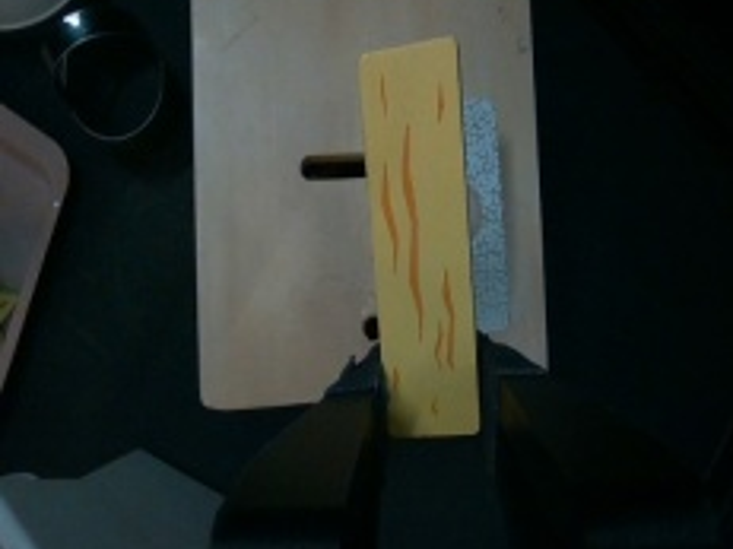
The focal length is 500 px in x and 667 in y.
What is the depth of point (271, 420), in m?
0.30
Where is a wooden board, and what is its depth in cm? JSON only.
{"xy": [280, 93], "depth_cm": 21.0}
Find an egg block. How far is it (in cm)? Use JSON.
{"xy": [423, 220], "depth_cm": 11.8}
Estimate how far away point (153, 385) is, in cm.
30.1
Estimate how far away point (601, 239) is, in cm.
34.7
